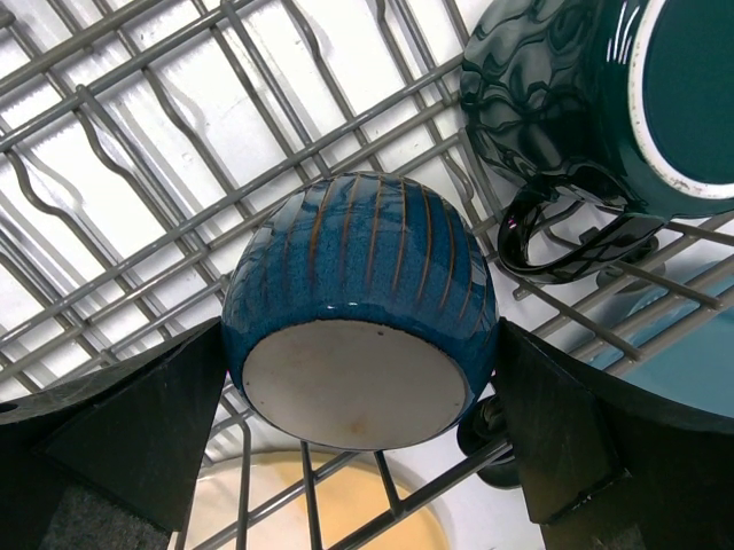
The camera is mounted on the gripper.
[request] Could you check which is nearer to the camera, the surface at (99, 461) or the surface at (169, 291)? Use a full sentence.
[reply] Of the surface at (169, 291) and the surface at (99, 461), the one nearer the lens is the surface at (99, 461).
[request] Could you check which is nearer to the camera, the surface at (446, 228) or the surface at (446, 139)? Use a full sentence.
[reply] Of the surface at (446, 139) and the surface at (446, 228), the one nearer the lens is the surface at (446, 228).
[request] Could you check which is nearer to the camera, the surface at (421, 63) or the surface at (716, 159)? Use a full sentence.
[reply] Of the surface at (716, 159) and the surface at (421, 63), the one nearer the lens is the surface at (716, 159).
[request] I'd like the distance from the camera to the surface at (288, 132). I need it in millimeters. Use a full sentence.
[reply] Looking through the camera, the surface at (288, 132) is about 183 millimetres away.
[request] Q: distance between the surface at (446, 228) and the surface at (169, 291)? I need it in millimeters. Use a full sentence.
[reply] The surface at (446, 228) and the surface at (169, 291) sit about 130 millimetres from each other.
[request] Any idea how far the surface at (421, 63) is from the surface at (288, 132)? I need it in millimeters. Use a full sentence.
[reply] The surface at (421, 63) and the surface at (288, 132) sit about 61 millimetres from each other.
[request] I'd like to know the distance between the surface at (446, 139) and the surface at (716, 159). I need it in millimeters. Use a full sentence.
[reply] A string stretched from the surface at (446, 139) to the surface at (716, 159) would measure 103 millimetres.
